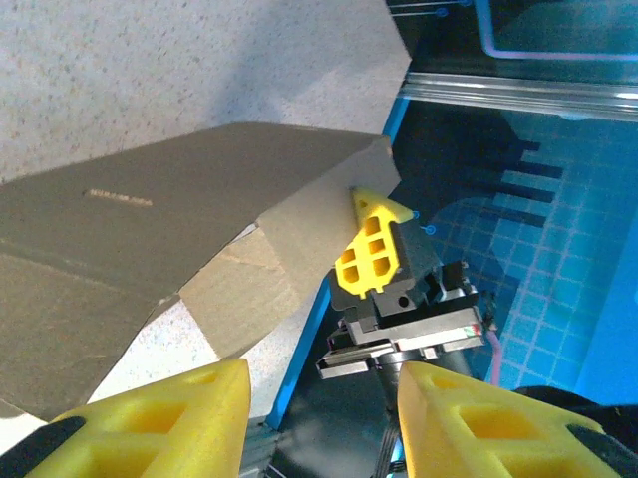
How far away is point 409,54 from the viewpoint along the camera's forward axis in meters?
0.716

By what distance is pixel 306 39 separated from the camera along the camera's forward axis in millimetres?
494

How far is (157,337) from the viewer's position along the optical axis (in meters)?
0.437

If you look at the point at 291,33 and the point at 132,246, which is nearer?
the point at 132,246

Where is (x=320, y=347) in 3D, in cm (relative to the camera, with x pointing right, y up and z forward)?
(0.3, -20.7, 73.9)

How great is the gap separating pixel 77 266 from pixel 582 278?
0.645m

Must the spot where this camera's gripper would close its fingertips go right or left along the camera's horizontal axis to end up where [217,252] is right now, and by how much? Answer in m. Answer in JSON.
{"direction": "left", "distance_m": 0.038}

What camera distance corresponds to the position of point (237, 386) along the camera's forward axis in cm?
8.1

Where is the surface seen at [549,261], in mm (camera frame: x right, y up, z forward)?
(357, -36, 596)

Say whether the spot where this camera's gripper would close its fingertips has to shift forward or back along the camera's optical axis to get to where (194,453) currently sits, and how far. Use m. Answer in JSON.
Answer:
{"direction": "back", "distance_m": 0.036}

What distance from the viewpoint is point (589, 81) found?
0.598 metres

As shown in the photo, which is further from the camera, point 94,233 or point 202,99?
point 202,99

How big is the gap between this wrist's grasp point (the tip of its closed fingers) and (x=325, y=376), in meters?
0.145

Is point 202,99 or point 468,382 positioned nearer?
point 468,382

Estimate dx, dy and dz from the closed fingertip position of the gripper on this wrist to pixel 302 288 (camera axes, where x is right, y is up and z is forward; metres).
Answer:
(-0.008, 0.013, 0.074)

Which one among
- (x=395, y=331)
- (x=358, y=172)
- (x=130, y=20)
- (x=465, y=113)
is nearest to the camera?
(x=395, y=331)

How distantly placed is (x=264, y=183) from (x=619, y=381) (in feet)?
1.910

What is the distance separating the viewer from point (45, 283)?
0.140 m

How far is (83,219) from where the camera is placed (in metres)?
0.177

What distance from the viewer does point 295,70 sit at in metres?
0.494

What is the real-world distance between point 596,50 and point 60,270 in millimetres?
687

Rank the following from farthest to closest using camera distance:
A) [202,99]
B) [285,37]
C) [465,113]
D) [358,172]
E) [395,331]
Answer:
[465,113] → [285,37] → [202,99] → [358,172] → [395,331]

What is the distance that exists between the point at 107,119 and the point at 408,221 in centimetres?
27.2

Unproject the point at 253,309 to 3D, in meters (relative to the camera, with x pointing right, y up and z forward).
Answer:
(-0.027, -0.029, 0.158)

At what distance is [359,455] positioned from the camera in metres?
0.656

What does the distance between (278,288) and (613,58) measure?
638 mm

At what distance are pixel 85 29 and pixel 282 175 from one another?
0.734 feet
